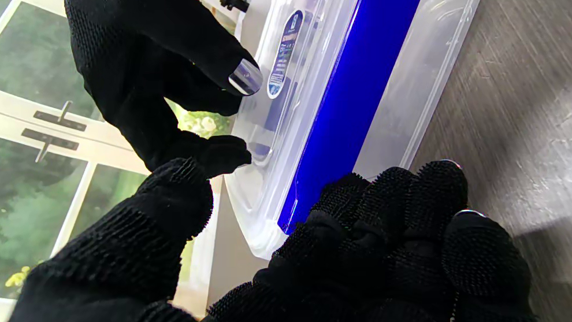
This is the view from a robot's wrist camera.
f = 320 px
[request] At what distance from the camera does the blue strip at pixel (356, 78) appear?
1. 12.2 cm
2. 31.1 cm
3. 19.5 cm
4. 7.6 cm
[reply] 1
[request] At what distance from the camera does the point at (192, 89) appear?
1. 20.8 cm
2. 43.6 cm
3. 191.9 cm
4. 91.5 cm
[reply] 1
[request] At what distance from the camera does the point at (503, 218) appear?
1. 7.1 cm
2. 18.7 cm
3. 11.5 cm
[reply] 3
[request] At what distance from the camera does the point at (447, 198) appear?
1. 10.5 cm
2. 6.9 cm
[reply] 1
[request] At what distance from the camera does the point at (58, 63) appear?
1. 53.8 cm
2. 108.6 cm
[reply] 1
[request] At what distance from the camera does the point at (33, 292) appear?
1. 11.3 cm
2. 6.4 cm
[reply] 2
